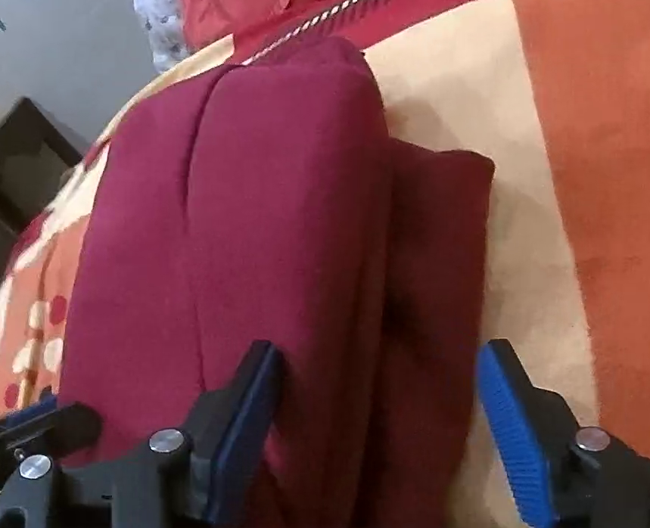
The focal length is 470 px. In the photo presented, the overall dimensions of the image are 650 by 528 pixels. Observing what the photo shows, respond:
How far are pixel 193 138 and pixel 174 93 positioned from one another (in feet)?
0.138

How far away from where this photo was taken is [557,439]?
7.8 centimetres

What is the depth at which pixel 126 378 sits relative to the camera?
0.168 metres

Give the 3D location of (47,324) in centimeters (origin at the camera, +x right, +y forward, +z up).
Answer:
(-27.5, 39.9, -6.4)

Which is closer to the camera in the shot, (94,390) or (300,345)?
(300,345)

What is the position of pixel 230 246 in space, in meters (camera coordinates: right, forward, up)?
(-0.031, 0.149, 0.005)

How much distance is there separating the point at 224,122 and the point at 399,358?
10.6 centimetres

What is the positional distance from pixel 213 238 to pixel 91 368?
9.0 centimetres

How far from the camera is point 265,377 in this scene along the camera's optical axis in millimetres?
110

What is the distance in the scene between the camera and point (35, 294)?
17.59 inches

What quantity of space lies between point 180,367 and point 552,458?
0.122m

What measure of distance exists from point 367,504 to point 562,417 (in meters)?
0.073

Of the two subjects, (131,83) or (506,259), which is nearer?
(506,259)

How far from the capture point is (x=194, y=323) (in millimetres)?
155

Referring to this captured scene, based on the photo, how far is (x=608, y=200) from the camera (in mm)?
143

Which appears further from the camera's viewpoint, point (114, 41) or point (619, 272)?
point (114, 41)

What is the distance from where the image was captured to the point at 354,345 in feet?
0.444

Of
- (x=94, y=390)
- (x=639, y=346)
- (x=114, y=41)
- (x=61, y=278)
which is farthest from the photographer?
(x=114, y=41)

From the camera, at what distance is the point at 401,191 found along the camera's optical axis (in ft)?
0.523

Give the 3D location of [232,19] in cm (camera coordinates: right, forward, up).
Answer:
(-15.3, 64.2, 37.4)

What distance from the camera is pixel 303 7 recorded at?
44.7 cm

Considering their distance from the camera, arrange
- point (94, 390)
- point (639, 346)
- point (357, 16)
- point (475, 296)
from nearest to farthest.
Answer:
point (639, 346), point (475, 296), point (94, 390), point (357, 16)

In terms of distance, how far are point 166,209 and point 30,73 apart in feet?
6.103
